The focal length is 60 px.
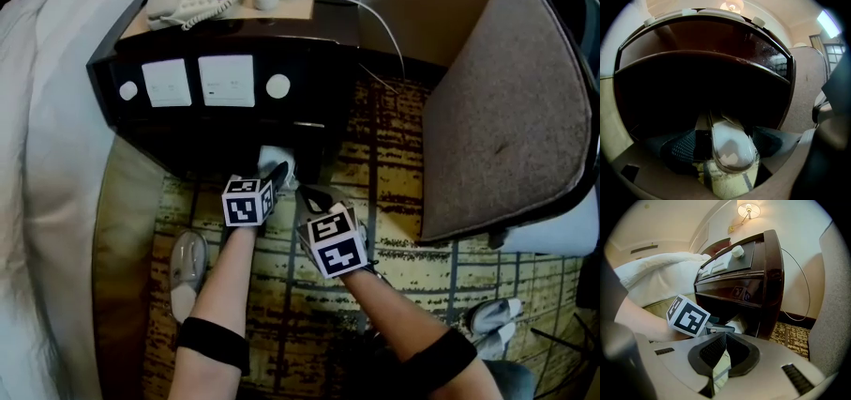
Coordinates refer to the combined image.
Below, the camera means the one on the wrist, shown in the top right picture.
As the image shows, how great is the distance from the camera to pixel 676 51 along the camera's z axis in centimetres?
4.6

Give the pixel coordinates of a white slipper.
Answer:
(731, 144)
